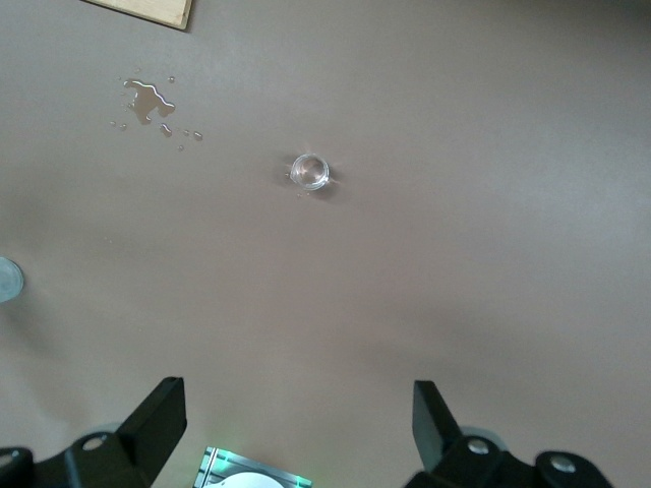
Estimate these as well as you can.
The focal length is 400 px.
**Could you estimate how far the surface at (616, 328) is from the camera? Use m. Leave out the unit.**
0.610

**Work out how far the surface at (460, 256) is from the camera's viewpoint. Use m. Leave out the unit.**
0.599

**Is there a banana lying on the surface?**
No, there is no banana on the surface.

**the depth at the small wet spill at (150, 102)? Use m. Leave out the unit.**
0.575

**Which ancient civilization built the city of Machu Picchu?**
The Inca built Machu Picchu.

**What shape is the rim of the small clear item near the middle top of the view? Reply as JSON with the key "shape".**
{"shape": "circle"}

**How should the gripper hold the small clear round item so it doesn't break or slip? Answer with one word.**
Gently

